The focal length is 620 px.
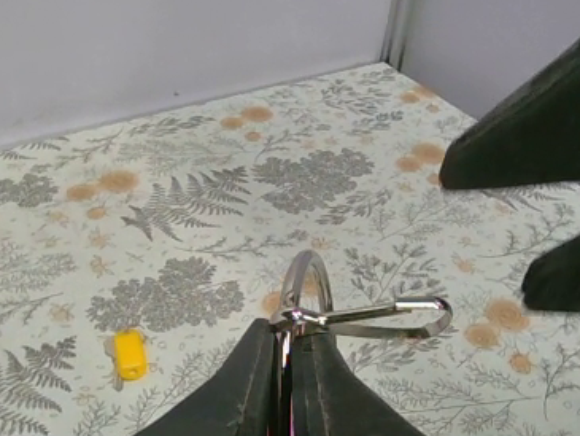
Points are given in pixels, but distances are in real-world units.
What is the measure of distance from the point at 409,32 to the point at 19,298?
2.280ft

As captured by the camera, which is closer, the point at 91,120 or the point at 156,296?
the point at 156,296

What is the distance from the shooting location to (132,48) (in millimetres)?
750

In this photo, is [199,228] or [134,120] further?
[134,120]

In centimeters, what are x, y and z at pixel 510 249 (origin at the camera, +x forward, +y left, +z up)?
(62.2, -22.4, -3.2)

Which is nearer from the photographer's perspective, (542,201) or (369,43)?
(542,201)

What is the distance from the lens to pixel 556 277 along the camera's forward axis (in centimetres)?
11.9

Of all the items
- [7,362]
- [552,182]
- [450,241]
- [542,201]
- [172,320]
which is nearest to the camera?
[552,182]

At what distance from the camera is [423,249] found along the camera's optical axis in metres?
0.611

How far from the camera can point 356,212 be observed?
65.0 cm

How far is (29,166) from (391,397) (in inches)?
17.82

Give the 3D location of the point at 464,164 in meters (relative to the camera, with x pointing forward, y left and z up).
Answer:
(0.153, -0.043, 0.013)

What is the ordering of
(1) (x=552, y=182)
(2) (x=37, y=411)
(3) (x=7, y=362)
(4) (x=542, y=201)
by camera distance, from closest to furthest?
(1) (x=552, y=182)
(2) (x=37, y=411)
(3) (x=7, y=362)
(4) (x=542, y=201)

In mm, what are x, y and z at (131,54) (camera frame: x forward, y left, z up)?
(753, 190, 193)

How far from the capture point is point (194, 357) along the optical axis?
0.482 metres

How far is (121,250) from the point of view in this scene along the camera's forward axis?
573mm

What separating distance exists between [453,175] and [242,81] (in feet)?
2.442

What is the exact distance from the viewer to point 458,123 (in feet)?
2.702

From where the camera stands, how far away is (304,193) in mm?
669

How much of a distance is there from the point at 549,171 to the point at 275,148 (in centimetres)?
58.4

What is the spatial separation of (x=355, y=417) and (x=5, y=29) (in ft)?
2.246

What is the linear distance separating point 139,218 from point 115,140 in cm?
14.9

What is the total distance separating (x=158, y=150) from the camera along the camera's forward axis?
71.1cm
